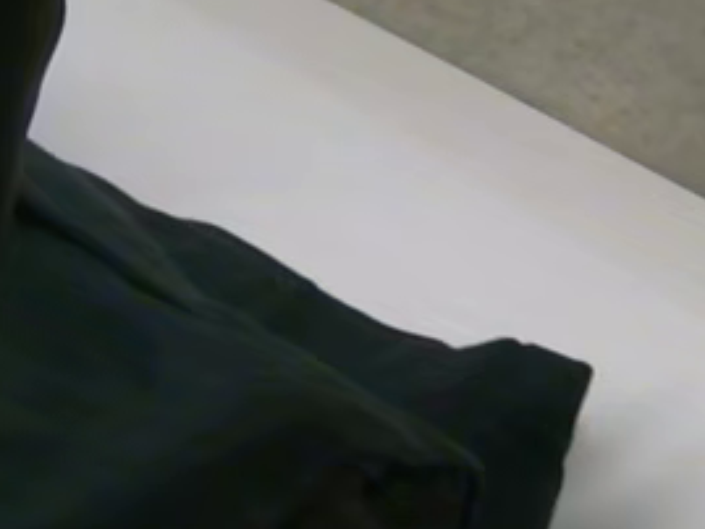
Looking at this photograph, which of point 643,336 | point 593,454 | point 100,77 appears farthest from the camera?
point 100,77

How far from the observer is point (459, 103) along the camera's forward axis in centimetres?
60.4

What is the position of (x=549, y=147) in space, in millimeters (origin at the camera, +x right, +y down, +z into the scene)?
(111, -66, 571)

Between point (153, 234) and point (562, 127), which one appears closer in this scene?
point (153, 234)

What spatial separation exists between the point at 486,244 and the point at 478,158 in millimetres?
115

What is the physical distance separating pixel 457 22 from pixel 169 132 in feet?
1.090

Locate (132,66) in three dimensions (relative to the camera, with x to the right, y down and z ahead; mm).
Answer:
(-96, -88, 472)

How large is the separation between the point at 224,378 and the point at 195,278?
0.075m

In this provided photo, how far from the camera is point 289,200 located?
385mm

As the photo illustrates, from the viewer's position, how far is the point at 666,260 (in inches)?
17.78

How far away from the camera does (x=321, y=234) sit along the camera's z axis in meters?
0.365

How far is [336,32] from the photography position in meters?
0.673

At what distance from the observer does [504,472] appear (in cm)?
25.7

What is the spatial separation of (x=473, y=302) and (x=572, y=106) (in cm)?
32.5

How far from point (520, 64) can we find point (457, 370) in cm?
40.6

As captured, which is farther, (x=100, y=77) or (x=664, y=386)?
(x=100, y=77)

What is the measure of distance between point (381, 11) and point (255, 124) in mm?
314

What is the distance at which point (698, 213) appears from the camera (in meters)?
0.548

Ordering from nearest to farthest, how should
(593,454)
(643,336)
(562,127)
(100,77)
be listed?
(593,454) < (643,336) < (100,77) < (562,127)

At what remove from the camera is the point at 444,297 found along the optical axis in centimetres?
34.8

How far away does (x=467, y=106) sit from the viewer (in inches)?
23.81

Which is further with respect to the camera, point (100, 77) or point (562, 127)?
point (562, 127)

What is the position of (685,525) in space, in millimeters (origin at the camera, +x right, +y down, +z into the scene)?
(87, 68, 263)
